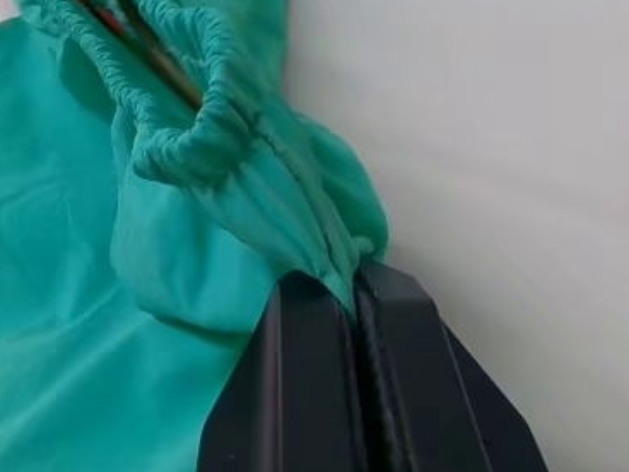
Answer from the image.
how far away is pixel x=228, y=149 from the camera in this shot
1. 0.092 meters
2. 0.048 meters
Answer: 1
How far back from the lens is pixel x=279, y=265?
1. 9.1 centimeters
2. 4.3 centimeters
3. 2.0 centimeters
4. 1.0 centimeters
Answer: 1
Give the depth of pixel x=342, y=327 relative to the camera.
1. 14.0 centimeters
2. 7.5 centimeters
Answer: 2
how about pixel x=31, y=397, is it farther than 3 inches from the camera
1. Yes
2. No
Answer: 1
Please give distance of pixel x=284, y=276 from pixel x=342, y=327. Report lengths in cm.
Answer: 1.1 centimeters
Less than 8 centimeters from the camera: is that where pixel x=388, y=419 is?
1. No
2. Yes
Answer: 2
